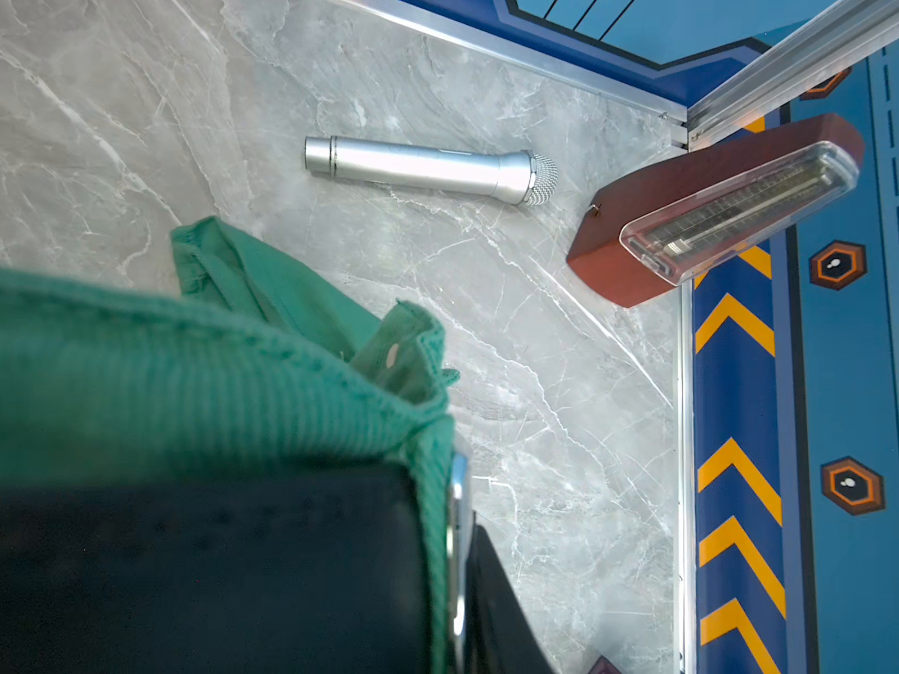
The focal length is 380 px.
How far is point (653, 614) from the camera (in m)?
0.40
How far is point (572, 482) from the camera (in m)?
0.39
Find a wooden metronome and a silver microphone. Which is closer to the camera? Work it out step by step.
Wooden metronome: at (696, 207), depth ~ 30.3 cm
Silver microphone: at (519, 176), depth ~ 35.6 cm
Comparison: 30.3 < 35.6
Answer: wooden metronome
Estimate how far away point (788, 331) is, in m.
0.41
